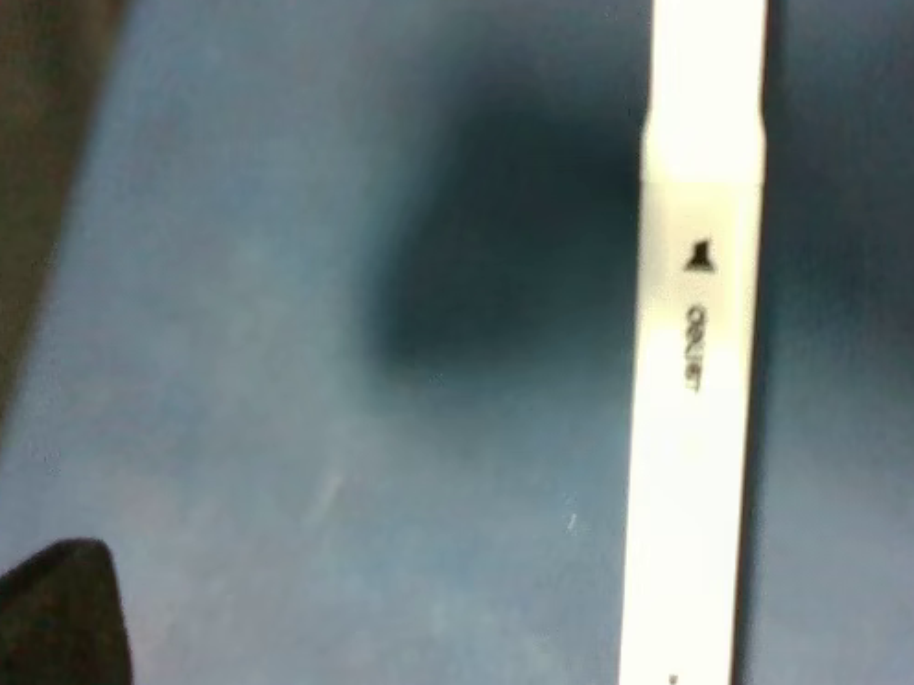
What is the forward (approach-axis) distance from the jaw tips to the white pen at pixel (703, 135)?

5.5 cm

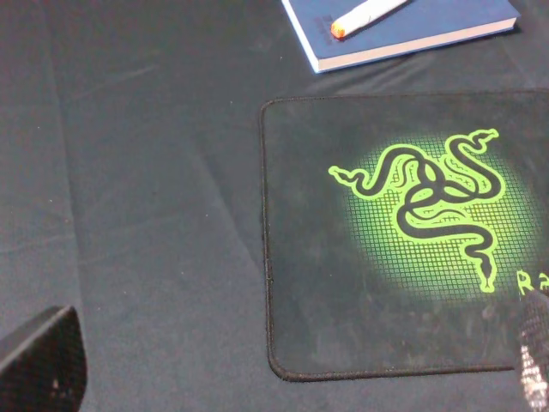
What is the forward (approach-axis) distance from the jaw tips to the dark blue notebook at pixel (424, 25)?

42.4 cm

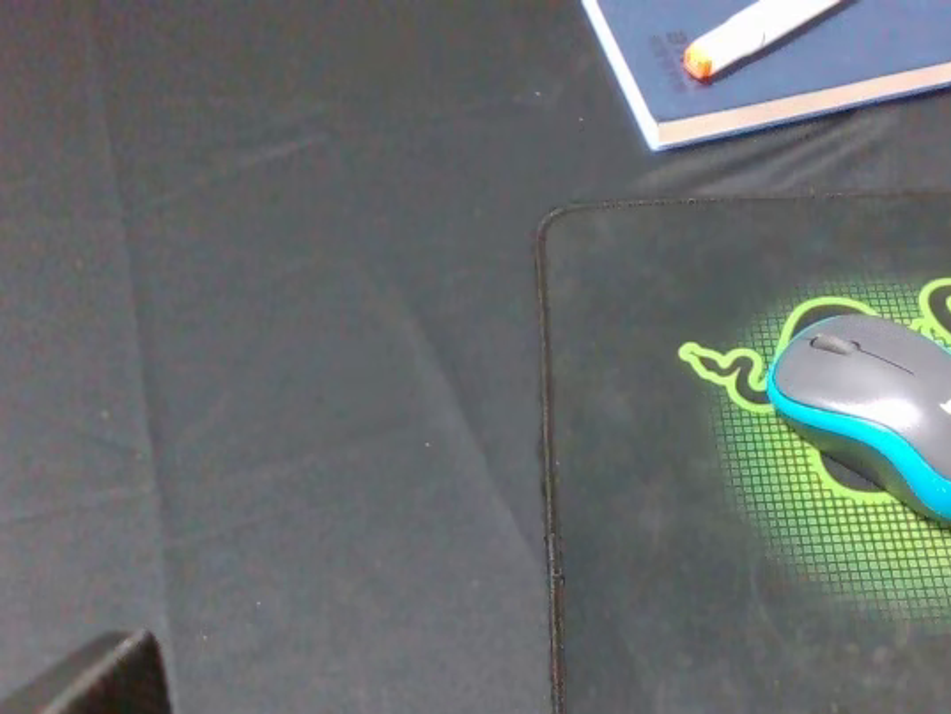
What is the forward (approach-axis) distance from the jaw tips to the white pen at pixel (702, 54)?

40.1 cm

